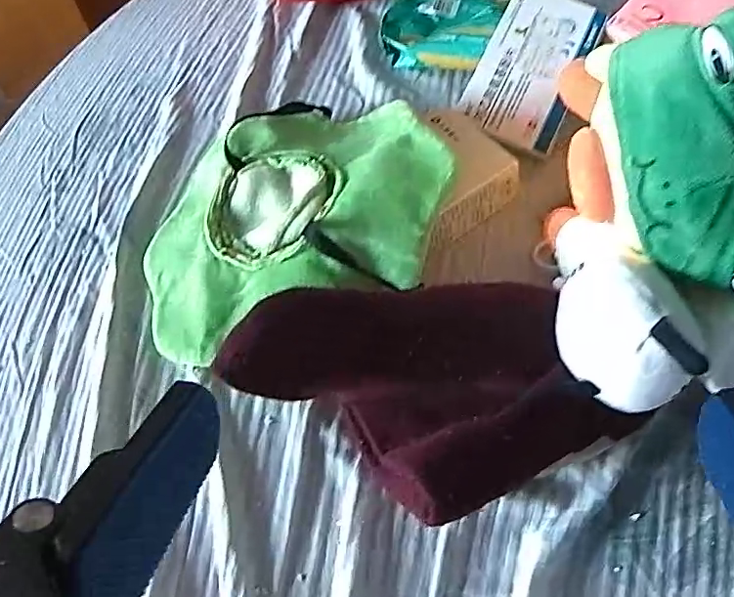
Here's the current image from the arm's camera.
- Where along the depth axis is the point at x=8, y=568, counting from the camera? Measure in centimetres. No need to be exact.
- 6 centimetres
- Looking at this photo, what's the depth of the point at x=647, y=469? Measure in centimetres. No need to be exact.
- 28 centimetres
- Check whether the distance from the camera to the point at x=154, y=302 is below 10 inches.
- no
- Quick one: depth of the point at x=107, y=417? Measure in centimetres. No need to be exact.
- 35 centimetres
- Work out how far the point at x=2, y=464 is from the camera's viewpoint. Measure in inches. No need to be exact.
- 14 inches
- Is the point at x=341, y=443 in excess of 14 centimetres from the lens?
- yes
